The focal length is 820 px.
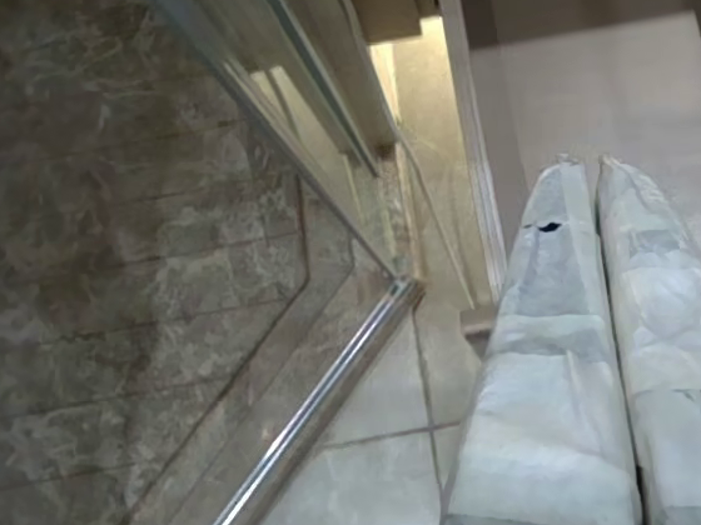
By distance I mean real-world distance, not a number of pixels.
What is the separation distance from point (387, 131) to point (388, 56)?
0.14 metres

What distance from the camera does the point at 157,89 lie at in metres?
1.07

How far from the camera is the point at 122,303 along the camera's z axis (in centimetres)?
100.0

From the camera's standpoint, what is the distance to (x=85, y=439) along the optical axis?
969 millimetres

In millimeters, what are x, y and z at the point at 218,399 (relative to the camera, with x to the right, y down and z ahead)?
(-142, 150, 949)

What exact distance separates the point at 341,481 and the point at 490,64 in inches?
19.05

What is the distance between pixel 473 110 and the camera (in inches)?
25.20

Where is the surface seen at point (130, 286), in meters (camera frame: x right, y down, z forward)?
(-0.248, 0.026, 1.003)

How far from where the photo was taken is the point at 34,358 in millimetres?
1005

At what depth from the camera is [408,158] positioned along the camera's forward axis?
3.325ft

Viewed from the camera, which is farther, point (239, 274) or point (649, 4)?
point (239, 274)

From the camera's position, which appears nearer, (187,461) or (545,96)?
(545,96)

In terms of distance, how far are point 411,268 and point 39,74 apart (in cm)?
53.7

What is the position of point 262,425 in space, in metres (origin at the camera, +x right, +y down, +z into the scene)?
(-0.093, 0.176, 0.923)

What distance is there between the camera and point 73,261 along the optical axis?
1026mm

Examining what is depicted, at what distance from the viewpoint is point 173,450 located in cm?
94.5

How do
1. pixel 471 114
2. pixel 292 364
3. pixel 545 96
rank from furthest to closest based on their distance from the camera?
1. pixel 292 364
2. pixel 545 96
3. pixel 471 114

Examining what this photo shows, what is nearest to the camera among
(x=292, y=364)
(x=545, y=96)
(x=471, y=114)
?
(x=471, y=114)

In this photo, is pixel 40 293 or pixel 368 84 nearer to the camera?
pixel 368 84

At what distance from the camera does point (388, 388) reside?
94.1 centimetres

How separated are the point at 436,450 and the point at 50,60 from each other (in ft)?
2.25

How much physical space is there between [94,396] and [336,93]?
1.505ft

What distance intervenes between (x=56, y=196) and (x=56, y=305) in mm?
135
